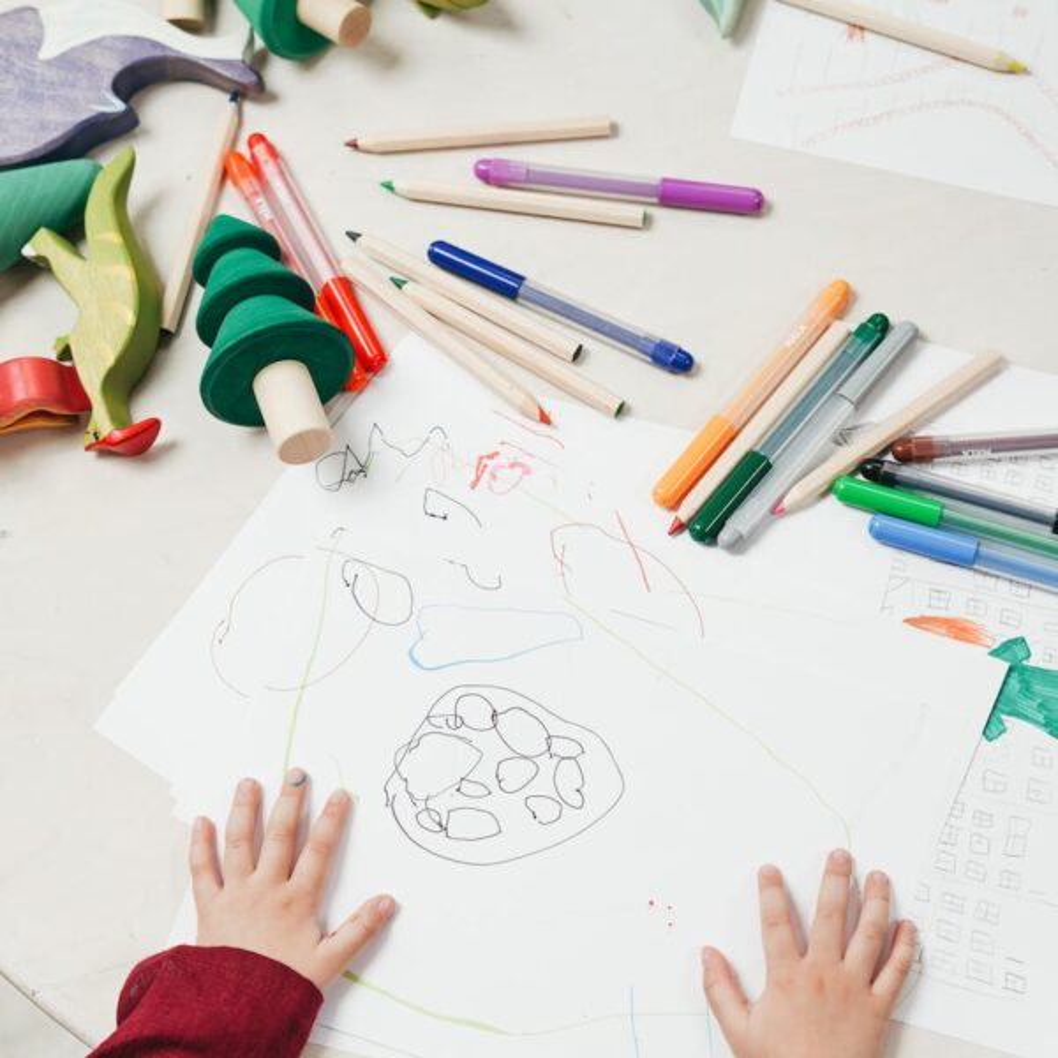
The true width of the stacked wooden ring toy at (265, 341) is 6.0 cm.
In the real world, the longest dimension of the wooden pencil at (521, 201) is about 13.3 cm.
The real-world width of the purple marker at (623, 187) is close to 1.1 cm.
